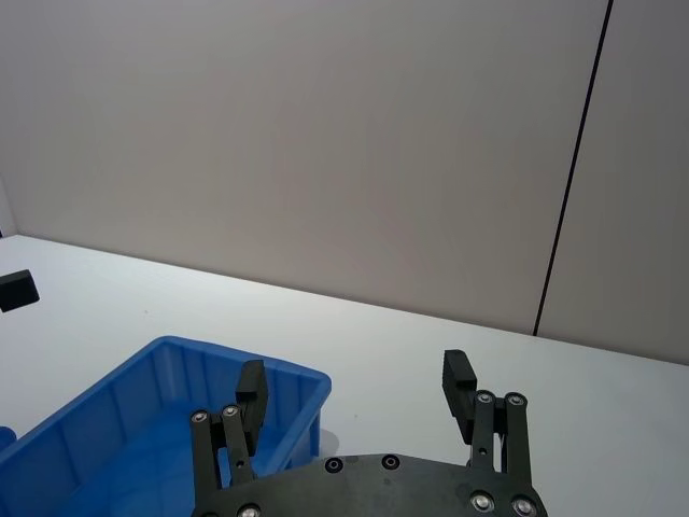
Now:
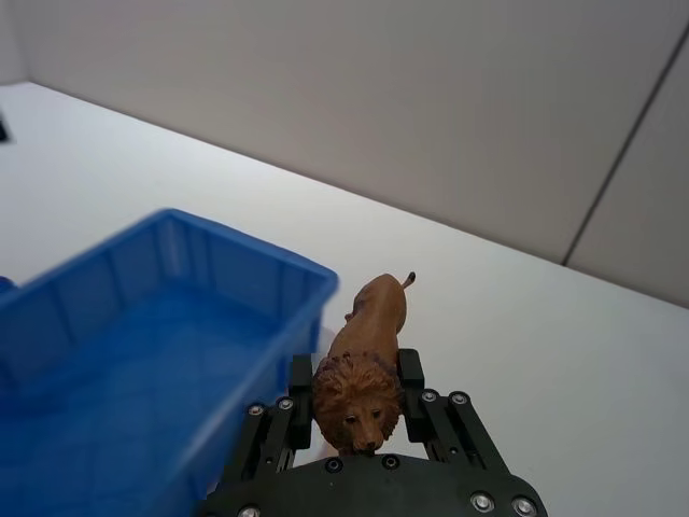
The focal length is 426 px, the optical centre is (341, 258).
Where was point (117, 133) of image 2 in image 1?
[104, 270]
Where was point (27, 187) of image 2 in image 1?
[20, 334]
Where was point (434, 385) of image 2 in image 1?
hidden
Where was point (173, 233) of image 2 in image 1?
[170, 358]
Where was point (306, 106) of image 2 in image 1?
[279, 225]
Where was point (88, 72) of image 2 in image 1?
[75, 219]
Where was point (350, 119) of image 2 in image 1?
[320, 231]
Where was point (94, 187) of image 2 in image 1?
[86, 325]
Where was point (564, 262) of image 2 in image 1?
[535, 332]
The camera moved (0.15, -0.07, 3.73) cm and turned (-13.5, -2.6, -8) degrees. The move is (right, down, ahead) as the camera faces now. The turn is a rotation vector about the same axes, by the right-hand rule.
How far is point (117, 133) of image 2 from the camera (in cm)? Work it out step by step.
In image 1: (104, 270)
Lens distortion: small
With the camera's turn undone = (104, 270) rotated by (13.5, 2.6, 8) degrees = (130, 137)
Shift in x = 130 − 117 = 13 px
Pixels from centre = 130 − 341 = -211 px
Depth = (focal length × move right − pixels from centre × move ahead) ÷ shift = (426 × 0.15 − (-211) × 3.73) ÷ 13 = (63.9 − (-787.03)) ÷ 13 = 850.93 ÷ 13 = 65.5 cm
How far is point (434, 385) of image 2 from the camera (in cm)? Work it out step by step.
In image 1: hidden, so can't triangulate
Estimated depth ≈ 34.5 cm
